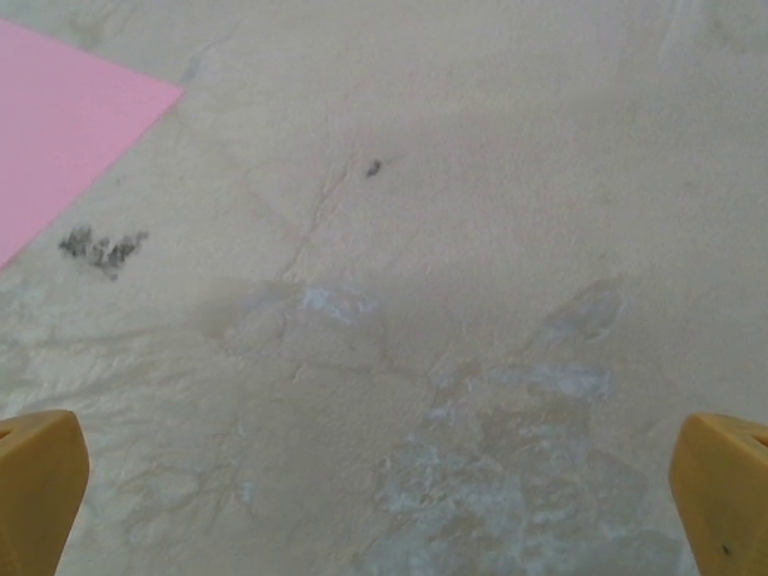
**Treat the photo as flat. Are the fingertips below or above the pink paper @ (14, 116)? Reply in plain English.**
The fingertips appear below the pink paper @ (14, 116) in the photo.

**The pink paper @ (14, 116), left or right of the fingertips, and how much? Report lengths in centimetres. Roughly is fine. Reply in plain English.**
About 16 cm left, I think.

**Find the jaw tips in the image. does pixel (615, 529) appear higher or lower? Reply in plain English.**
In the image, pixel (615, 529) appears lower than the jaw tips.

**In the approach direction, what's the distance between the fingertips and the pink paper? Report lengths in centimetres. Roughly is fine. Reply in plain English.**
17 cm from the fingertips.

